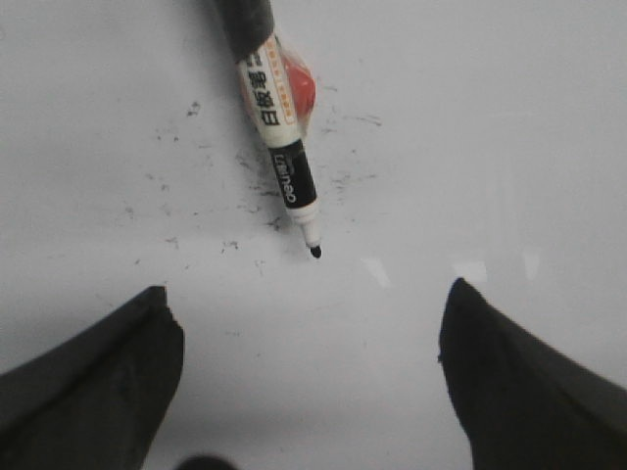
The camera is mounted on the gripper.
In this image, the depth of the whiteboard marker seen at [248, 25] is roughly 16.8 cm.
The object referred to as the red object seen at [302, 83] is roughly 2.2 cm long.
